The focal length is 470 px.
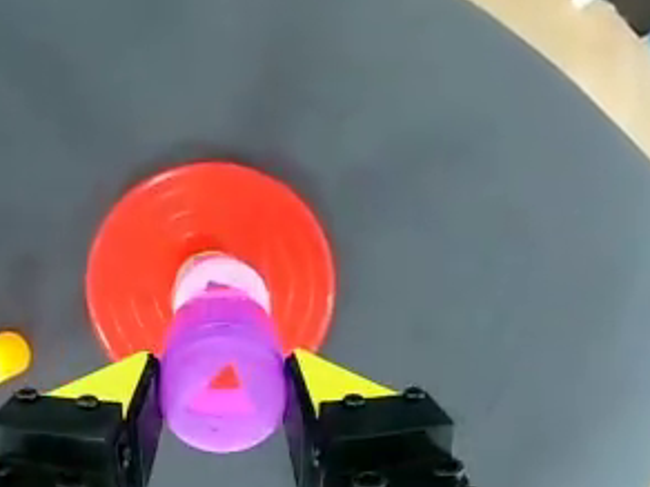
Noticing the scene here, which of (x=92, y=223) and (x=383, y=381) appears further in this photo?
(x=383, y=381)

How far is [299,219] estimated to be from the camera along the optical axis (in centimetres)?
32.2

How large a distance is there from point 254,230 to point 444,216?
15.6cm

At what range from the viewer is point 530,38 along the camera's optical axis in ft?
4.11

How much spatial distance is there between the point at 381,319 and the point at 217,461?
0.16 m

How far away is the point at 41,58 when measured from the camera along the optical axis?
296mm

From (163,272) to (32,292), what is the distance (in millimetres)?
105

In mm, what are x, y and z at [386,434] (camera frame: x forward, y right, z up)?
(84, 13, -36)

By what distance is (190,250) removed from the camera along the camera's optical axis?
299 millimetres

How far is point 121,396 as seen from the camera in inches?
3.56

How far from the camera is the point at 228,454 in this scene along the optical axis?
1.055ft

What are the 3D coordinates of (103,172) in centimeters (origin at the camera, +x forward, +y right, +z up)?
(30.7, -15.7, 4.9)

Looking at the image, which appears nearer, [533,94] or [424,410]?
[424,410]

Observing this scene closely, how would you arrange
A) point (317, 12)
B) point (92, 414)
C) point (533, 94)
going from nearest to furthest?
point (92, 414), point (317, 12), point (533, 94)

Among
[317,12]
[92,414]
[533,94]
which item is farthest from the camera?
[533,94]

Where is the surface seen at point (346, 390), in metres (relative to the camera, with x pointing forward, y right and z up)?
(0.102, 0.005, -0.033)

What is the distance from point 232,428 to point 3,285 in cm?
27.3

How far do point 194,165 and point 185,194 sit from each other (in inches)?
0.85

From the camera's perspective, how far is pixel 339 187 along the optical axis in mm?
351

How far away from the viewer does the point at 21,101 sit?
29.1 cm

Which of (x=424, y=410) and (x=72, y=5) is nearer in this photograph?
(x=424, y=410)

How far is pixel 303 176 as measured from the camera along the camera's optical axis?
13.56 inches

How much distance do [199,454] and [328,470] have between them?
279 mm
